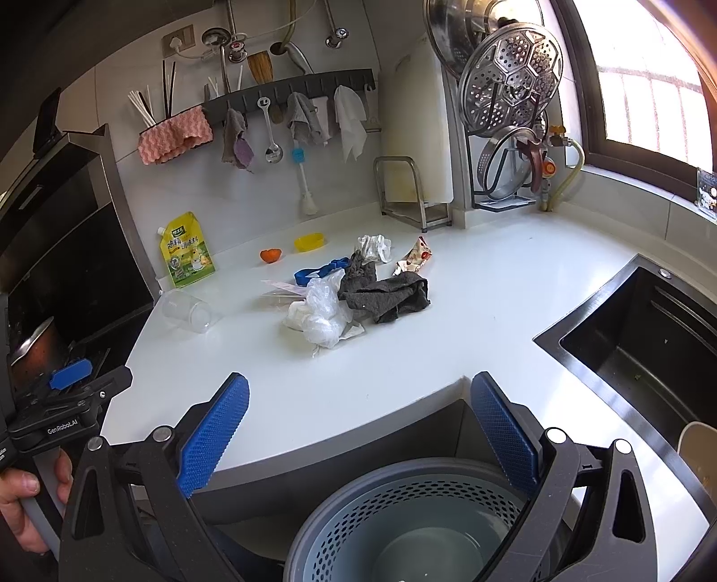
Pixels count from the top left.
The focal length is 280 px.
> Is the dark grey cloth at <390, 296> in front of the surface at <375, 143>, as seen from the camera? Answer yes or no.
Yes
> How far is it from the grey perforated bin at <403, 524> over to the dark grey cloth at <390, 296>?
337 mm
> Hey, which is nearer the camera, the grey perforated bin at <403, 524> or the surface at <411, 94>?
The grey perforated bin at <403, 524>
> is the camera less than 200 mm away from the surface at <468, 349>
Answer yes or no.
No
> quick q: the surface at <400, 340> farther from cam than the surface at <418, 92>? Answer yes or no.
No
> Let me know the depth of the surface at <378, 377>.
272 mm
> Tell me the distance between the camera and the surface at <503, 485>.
203 mm
